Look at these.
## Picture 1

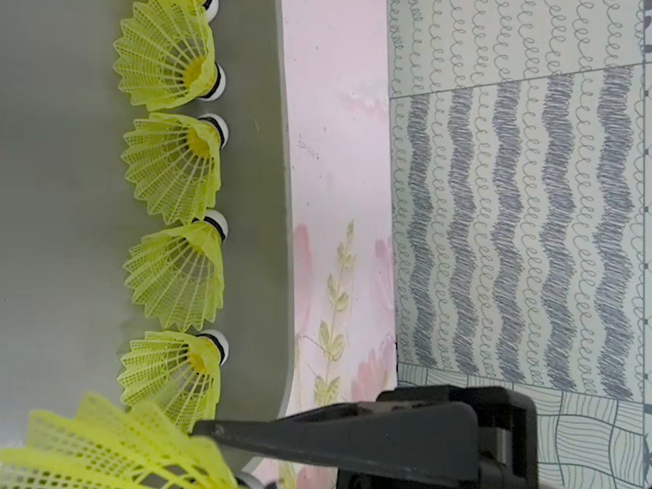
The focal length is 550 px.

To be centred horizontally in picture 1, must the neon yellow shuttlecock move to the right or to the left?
Right

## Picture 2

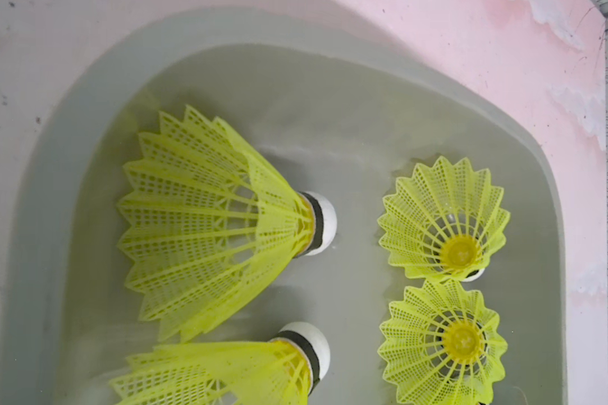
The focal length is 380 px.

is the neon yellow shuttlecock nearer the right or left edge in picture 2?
Right

